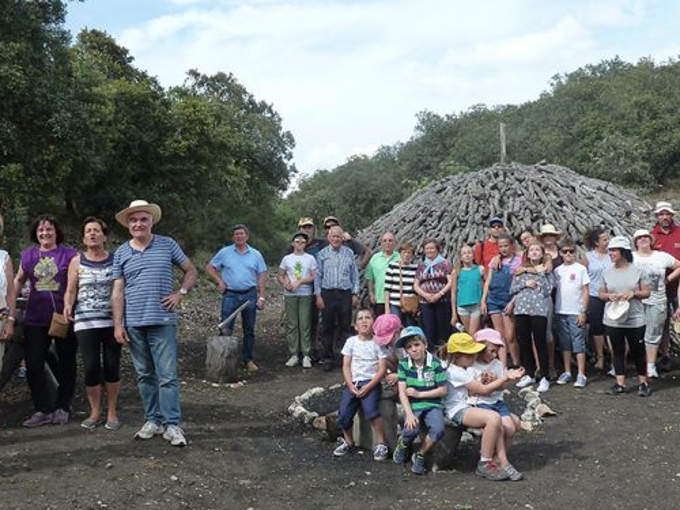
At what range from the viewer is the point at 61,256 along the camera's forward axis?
19.8 ft

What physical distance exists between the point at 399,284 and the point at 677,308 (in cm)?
304

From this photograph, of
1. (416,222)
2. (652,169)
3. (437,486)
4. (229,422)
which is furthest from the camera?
(652,169)

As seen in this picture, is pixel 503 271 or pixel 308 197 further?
pixel 308 197

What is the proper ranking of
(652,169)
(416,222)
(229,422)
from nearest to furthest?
(229,422) < (416,222) < (652,169)

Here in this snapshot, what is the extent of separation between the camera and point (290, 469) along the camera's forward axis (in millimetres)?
5475

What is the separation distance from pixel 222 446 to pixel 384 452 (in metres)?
1.28

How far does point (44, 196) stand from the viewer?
57.1ft

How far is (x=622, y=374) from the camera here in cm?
772

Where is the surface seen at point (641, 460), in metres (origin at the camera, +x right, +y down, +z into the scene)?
(2.27, 1.55, 5.65)

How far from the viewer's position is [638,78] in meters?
46.9

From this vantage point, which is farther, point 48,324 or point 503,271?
point 503,271

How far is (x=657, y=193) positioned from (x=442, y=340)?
3108 centimetres

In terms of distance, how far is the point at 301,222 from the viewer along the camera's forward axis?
31.7 feet

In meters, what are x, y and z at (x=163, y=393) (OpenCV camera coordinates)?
(-1.35, 1.07, 5.59)

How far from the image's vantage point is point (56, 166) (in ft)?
38.4

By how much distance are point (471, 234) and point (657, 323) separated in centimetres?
292

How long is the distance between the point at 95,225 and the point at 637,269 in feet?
17.6

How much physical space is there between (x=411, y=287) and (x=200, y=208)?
16.7m

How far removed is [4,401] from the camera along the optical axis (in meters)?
6.75

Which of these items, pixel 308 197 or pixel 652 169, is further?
pixel 308 197

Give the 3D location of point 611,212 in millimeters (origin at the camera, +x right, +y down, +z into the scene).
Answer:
(3786, -590, 10441)

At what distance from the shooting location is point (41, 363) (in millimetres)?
5957
